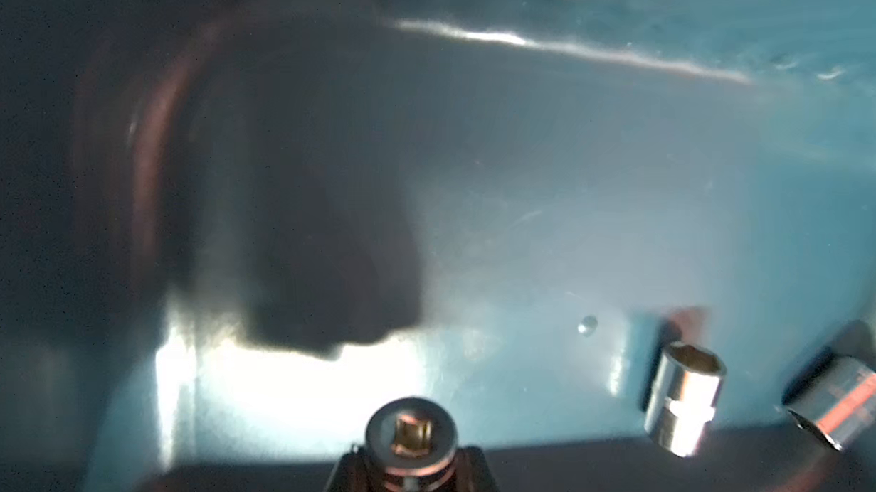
<question>How long is the fat chrome socket at column 684, row 392, as best you can tell? A rough figure will do.</question>
<answer>28 mm.</answer>
